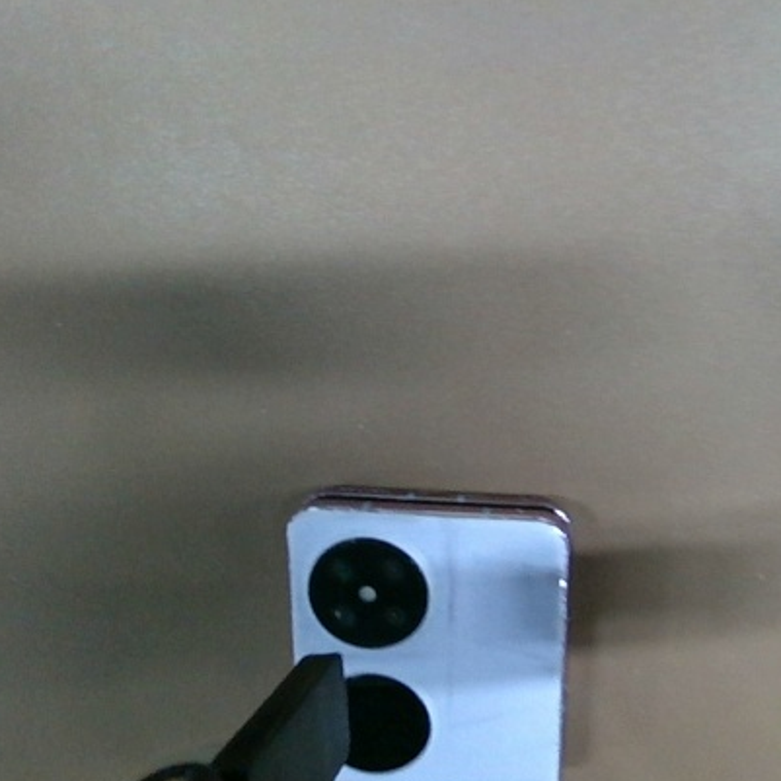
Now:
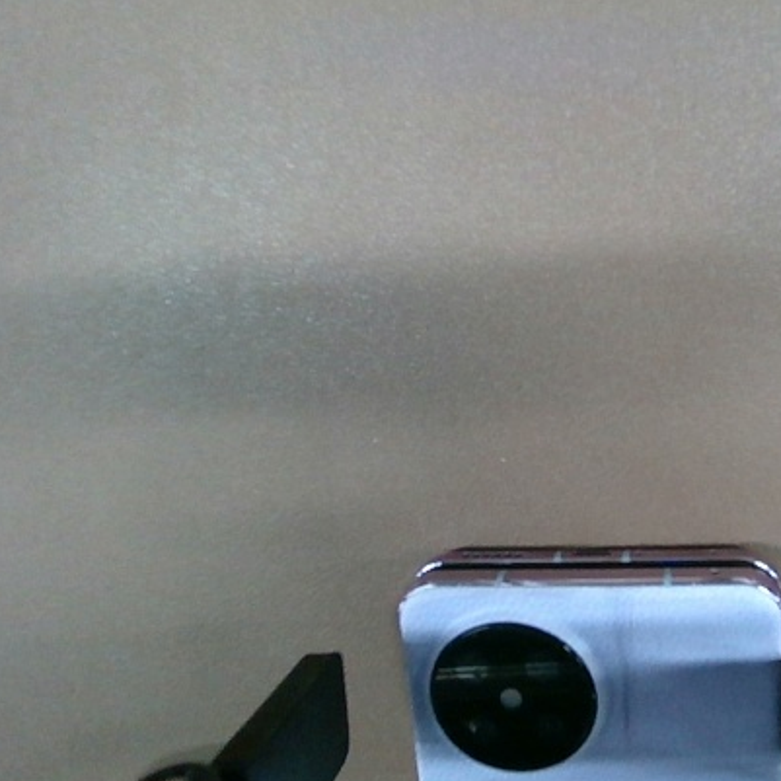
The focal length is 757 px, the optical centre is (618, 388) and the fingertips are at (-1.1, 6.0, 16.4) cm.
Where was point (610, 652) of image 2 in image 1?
[441, 564]
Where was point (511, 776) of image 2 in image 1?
[363, 651]
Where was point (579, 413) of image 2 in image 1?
[441, 387]
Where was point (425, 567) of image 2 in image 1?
[310, 497]
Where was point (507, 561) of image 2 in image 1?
[371, 496]
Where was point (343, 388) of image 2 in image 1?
[256, 360]
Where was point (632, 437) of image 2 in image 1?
[478, 408]
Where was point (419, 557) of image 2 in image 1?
[304, 490]
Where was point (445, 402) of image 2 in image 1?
[338, 372]
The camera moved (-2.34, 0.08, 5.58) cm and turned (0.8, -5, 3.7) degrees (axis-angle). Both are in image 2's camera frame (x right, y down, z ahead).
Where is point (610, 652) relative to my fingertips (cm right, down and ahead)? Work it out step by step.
In image 1: (441, 564)
Lens distortion: small
Corrected for the turn = (441, 564) rotated by (-0.8, 5, -3.7) degrees = (521, 581)
Shift in x = 521 - 610 = -89 px
Pixels from centre = 521 - 618 = -97 px
Depth = (focal length * move right - pixels from centre * move ahead) / shift = (757 * (-2.34) - (-97) * 5.58) / (-89) = (-1771.38 - (-541.26)) / (-89) = -1230.12 / (-89) = 13.8 cm
Right of the camera = (x - centre x) * depth / focal length = (610 - 618) * 13.8 / 757 = -0.1 cm
Down from the camera = (y - centre y) * depth / focal length = (652 - 388) * 13.8 / 757 = 4.8 cm
From the fingertips = (right, down, depth) - fingertips = (-0.1, 4.8, 13.8) - (-1.1, 6.0, 16.4) = (1.0, -1.2, -2.6) cm
Between the fingers? maybe
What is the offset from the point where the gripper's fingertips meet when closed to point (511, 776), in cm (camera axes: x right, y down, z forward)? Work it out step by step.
In image 1: (363, 651)
Lens distortion: small
Corrected for the turn = (363, 651) rotated by (-0.8, 5, -3.7) degrees = (451, 670)
Shift in y = 670 - 776 = -106 px
Pixels from centre = 670 - 388 = 282 px
Depth = (focal length * move down - pixels from centre * move ahead) / shift = (757 * 0.08 - 282 * 5.58) / (-106) = (60.56 - 1573.56) / (-106) = -1513 / (-106) = 14.3 cm
Right of the camera = (x - centre x) * depth / focal length = (511 - 618) * 14.3 / 757 = -2.0 cm
Down from the camera = (y - centre y) * depth / focal length = (776 - 388) * 14.3 / 757 = 7.3 cm
From the fingertips = (right, down, depth) - fingertips = (-2.0, 7.3, 14.3) - (-1.1, 6.0, 16.4) = (-0.9, 1.3, -2.1) cm
Between the fingers? maybe
